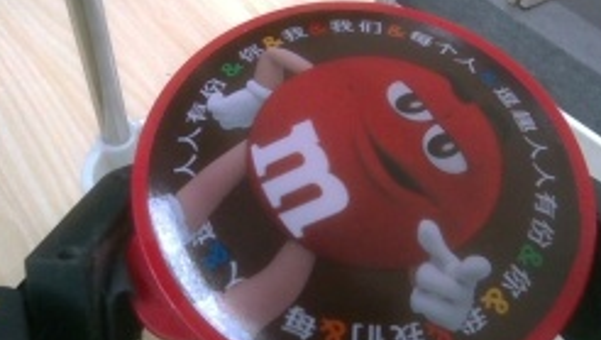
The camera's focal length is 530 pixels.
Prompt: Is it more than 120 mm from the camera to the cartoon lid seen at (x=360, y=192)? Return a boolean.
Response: false

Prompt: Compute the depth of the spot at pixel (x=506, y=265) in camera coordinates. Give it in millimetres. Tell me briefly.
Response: Seen from the camera, the spot at pixel (x=506, y=265) lies at a depth of 73 mm.

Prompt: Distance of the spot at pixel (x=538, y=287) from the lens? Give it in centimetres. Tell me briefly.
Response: The camera sees the spot at pixel (x=538, y=287) at a depth of 7.2 cm.

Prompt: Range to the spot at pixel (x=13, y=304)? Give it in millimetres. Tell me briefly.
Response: The distance between the lens and the spot at pixel (x=13, y=304) is 63 mm.

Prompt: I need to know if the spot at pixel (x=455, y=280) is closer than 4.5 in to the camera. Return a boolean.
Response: true

